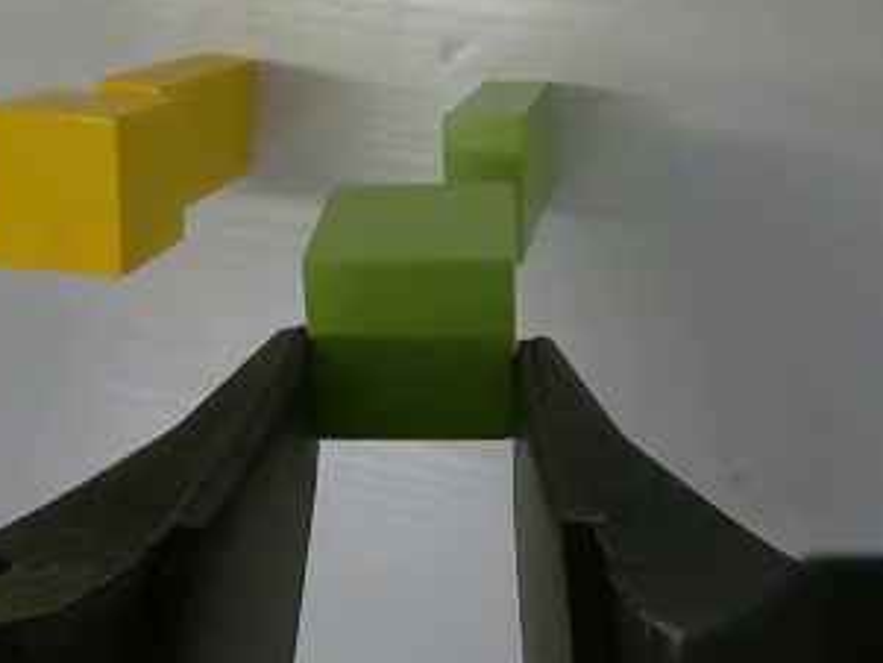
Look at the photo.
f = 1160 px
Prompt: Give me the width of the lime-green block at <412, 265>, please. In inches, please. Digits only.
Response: 1.0

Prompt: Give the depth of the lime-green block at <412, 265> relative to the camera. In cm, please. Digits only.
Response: 13.5

